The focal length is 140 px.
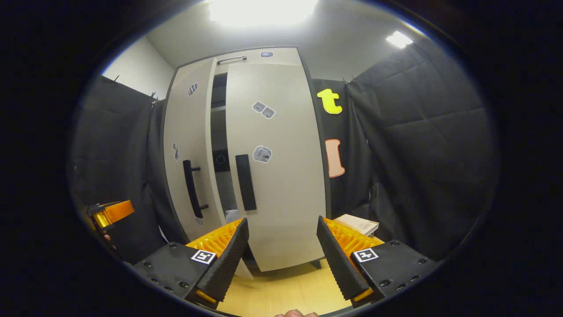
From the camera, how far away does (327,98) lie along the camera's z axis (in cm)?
104.8

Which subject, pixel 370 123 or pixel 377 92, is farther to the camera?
pixel 370 123

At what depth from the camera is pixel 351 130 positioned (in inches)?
41.80

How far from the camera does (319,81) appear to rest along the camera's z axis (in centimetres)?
106.4

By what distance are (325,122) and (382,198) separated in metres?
0.837

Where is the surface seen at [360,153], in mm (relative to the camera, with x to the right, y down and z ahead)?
(645, -77, 1021)

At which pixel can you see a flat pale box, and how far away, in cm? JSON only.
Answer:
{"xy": [358, 223], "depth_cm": 64.2}

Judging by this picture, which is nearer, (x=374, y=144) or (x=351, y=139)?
(x=374, y=144)

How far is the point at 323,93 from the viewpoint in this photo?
3.434 feet

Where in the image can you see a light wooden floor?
[286, 290]

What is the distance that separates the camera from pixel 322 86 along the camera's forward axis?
106.0 cm

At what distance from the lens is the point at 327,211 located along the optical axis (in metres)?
0.383

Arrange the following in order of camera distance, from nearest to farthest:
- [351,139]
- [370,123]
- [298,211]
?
[298,211], [370,123], [351,139]

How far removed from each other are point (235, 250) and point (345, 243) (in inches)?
3.53

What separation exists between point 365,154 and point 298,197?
3.010 ft

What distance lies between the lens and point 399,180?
706 millimetres

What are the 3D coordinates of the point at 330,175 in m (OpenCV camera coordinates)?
(0.351, 0.117, 0.981)

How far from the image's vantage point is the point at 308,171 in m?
0.370

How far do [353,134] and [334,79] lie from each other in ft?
2.189
